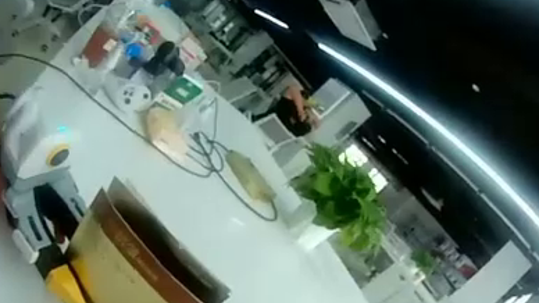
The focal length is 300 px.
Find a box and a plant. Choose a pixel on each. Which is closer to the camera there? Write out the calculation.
Box: pixel (153, 293), depth ≈ 19.0 cm
Plant: pixel (341, 189), depth ≈ 84.0 cm
Compare the depths: 19.0 < 84.0
Closer to the camera: box
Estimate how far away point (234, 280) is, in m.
0.51
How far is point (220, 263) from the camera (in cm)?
51.8
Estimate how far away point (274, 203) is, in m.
1.03
